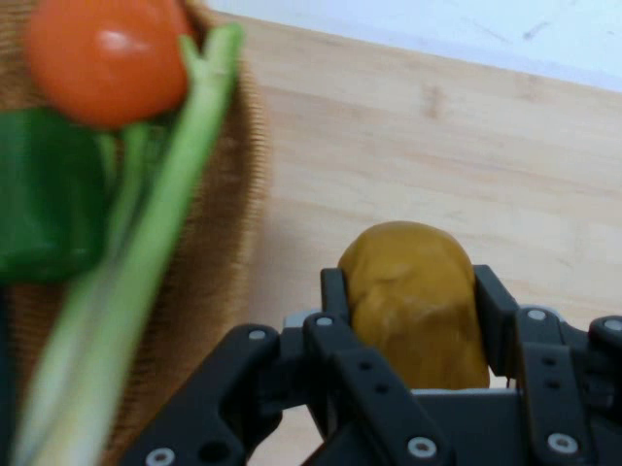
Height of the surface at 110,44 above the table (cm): 11.0
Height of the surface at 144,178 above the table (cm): 3.5
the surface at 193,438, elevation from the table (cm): 26.3
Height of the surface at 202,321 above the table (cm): 1.7
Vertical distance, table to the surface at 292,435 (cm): 0.0
